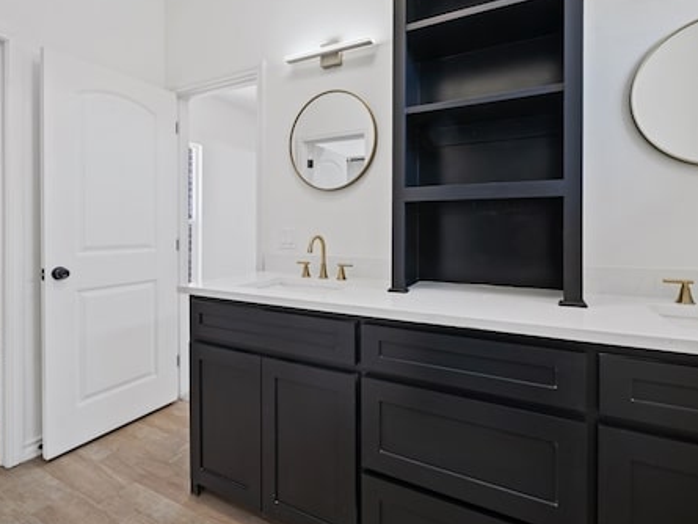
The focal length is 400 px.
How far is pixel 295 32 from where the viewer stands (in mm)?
2154

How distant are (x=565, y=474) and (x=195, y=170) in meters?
3.60

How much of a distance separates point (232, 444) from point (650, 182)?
191 centimetres

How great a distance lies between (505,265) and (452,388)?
0.72 m

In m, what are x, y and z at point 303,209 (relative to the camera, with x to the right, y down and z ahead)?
(-0.26, -0.30, 2.20)

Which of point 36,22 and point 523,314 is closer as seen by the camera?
point 523,314

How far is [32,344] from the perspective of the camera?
2.09 m

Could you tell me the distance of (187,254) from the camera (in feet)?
9.25

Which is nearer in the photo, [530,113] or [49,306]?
[530,113]

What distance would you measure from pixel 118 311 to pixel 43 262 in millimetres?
496

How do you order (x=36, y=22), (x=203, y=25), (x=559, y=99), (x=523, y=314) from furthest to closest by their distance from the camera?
(x=203, y=25) > (x=36, y=22) > (x=559, y=99) > (x=523, y=314)

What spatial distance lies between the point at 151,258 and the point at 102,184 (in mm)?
534

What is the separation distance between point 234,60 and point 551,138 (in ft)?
6.16

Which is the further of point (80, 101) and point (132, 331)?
point (132, 331)

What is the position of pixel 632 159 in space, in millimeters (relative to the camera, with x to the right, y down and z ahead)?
(1071, -392, 1480)

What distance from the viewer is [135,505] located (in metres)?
1.76

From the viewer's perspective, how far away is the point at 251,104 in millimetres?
4128

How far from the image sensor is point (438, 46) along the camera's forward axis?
166 centimetres

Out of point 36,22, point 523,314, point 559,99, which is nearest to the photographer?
point 523,314

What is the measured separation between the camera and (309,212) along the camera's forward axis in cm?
218

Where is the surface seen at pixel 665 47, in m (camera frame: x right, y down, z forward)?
(1.14, -0.77, 1.39)

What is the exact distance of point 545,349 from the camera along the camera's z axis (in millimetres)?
1083

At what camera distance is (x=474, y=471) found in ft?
3.96
